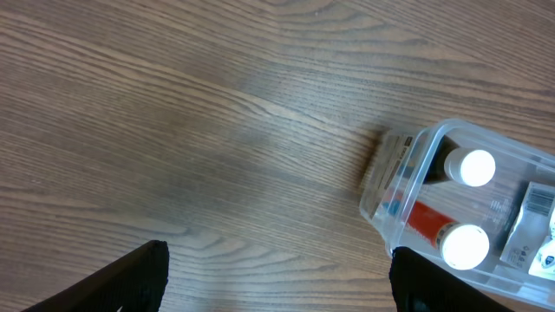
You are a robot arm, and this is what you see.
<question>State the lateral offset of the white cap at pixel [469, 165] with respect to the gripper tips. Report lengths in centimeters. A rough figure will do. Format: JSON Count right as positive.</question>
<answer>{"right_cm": 15}</answer>
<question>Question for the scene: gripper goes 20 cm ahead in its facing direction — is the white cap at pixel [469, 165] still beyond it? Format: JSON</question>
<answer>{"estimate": false}</answer>
